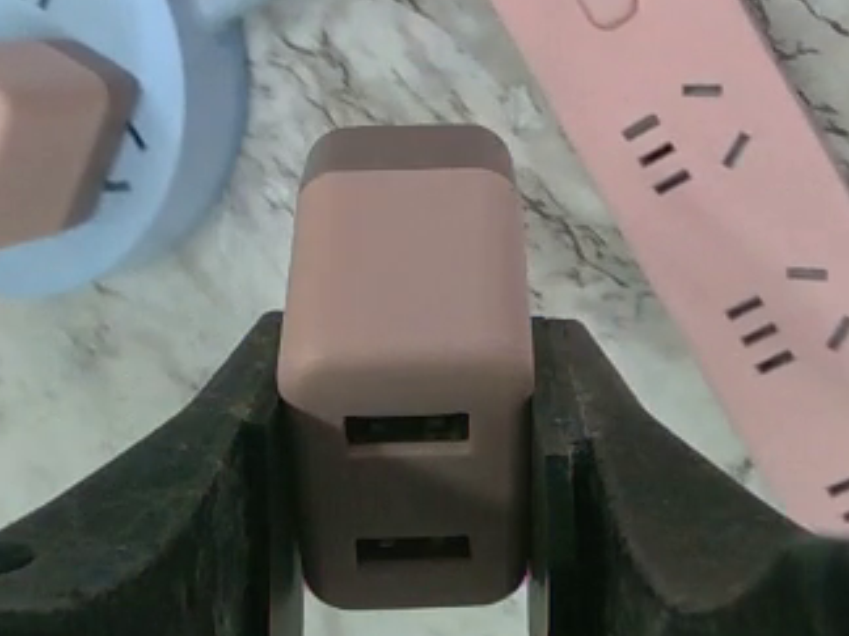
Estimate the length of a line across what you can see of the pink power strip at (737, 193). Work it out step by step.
Actual span ≈ 4.2 cm
Opposite edges: (636, 251), (820, 146)
Span in the image = √((820 - 636)² + (251 - 146)²) = 212 px
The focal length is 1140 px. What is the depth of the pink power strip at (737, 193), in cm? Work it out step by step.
Distance from the camera = focal length · actual span / span in the image = 1140 · 4.2 / 212 = 22.6 cm
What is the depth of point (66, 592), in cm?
6.3
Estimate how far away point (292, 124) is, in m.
0.285
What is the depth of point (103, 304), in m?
0.311
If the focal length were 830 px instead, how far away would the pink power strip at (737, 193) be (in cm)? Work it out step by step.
Distance from the camera = focal length · actual span / span in the image = 830 · 4.2 / 212 = 16.4 cm
